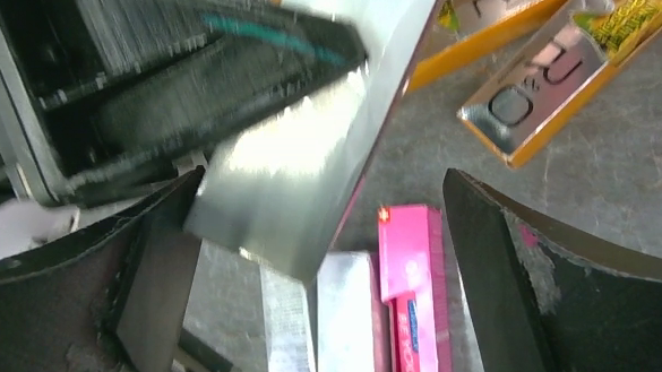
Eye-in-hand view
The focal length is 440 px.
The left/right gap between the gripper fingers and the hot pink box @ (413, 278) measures 0.057 metres right.
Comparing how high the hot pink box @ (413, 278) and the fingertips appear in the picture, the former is lower.
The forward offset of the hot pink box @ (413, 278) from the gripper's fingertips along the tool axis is 0.029 metres.
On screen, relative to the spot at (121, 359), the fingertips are higher.
